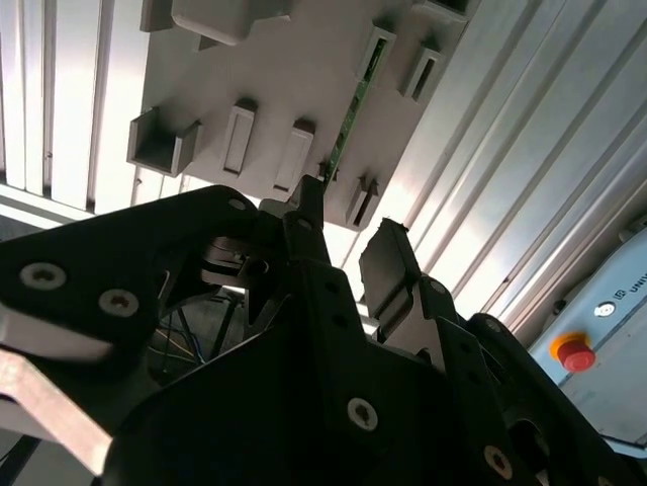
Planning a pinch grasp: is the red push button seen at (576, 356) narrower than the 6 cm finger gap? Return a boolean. true
